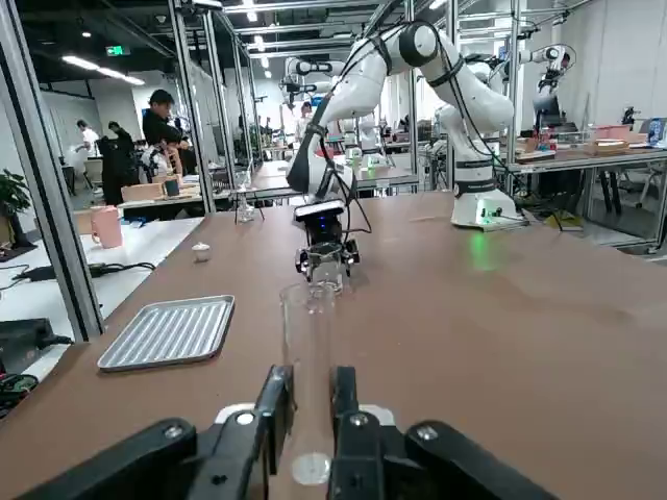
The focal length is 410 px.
distance from camera to the point at x=427, y=398: 52.2 cm
the point at x=295, y=328 z-depth: 14.4 cm
nearest pick (the point at x=553, y=234, the point at x=256, y=361): the point at x=256, y=361
the point at x=460, y=256 vs the point at x=462, y=185 farther: the point at x=462, y=185
the point at x=100, y=278 camera depth: 113.3 cm
